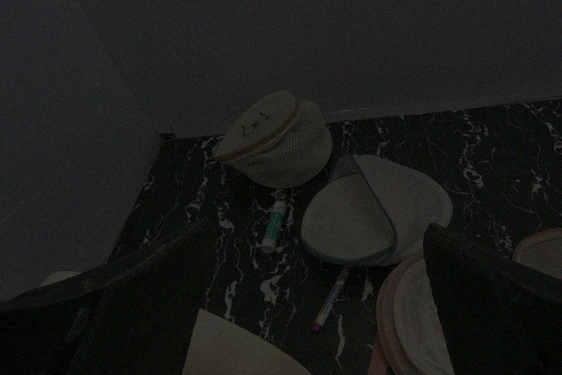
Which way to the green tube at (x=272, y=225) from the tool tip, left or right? Left.
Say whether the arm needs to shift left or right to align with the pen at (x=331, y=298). Right.
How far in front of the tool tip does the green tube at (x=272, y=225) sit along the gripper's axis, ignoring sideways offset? About 7.9 inches.
